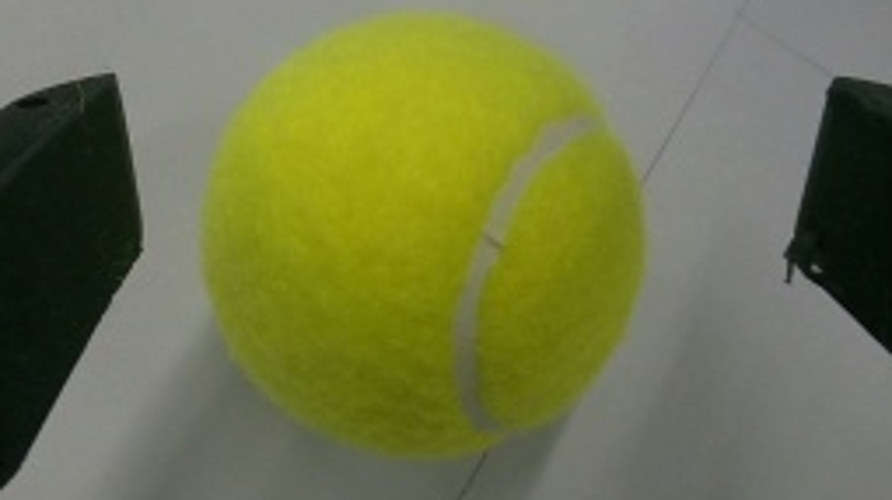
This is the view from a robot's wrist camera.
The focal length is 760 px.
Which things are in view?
A tennis ball and two dark gripper fingers
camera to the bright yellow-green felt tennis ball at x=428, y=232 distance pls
The bright yellow-green felt tennis ball at x=428, y=232 is at a depth of 86 millimeters.
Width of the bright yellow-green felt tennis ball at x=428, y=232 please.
In reality, the bright yellow-green felt tennis ball at x=428, y=232 is 60 millimeters wide.
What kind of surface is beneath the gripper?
A pale, smooth surface with thin dark lines
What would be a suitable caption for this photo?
A fuzzy ball with a curved pale seam sits between two dark gripper fingers.
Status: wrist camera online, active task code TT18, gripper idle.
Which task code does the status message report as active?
The active task code is TT18.
